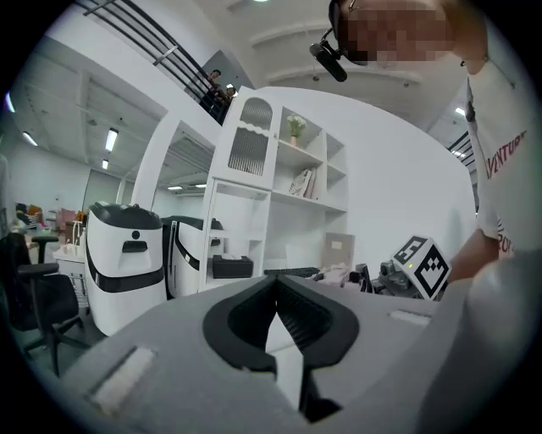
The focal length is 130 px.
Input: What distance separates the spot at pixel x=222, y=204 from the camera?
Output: ~64.2 in
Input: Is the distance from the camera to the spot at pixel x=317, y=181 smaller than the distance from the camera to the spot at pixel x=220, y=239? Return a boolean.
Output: true
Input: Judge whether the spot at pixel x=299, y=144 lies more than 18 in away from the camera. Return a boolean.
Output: true
